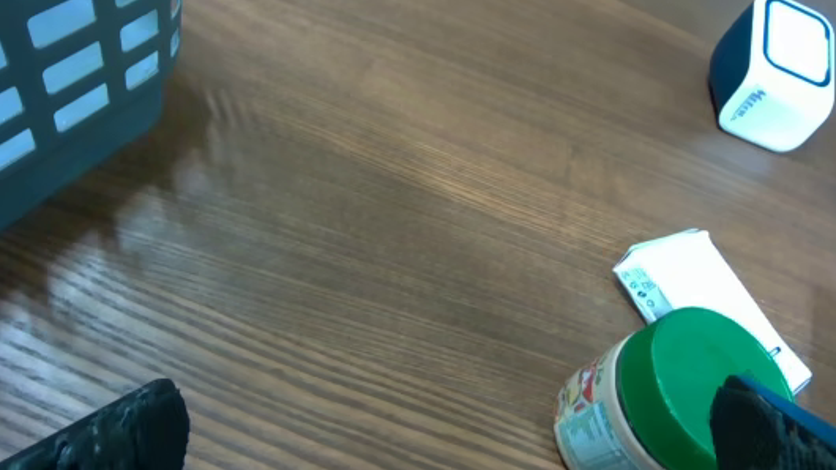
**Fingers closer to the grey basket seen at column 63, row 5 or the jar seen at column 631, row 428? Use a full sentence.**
Comparing distances from the fingertips to the jar seen at column 631, row 428 and to the grey basket seen at column 63, row 5, the shorter one belongs to the jar.

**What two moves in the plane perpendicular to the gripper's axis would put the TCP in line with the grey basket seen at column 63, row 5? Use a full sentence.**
The in-plane displacement from the gripper axis to the grey basket seen at column 63, row 5 amounts to 136 mm to the left and 63 mm up.

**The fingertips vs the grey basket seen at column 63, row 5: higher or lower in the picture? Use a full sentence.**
In the picture, the fingertips appear lower than the grey basket seen at column 63, row 5.

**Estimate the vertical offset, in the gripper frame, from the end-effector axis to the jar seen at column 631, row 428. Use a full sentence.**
In the gripper frame, the vertical correction needed to align with the jar seen at column 631, row 428 is 87 mm down.

